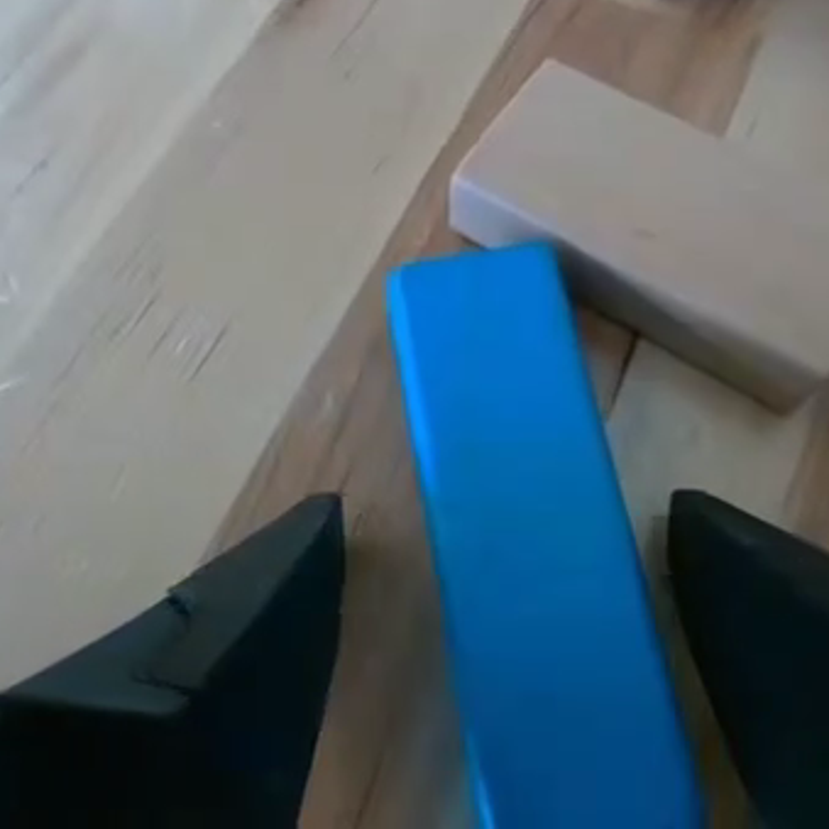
### To slide the blue block @ (529, 536) horizontally in the image until it touches the plain wooden bar @ (673, 257), which way does the blue block @ (529, 536) move, left or right?
[A] right [B] left
[A]

### Viewed in portrait after a clockwise quarter-turn, does the plain wooden bar @ (673, 257) lie toward the bottom or top?
[A] bottom [B] top
[A]

### If y increases upward from the bottom of the image, is the y of the plain wooden bar @ (673, 257) minus the y of the blue block @ (529, 536) negative or positive?
[A] positive [B] negative
[A]

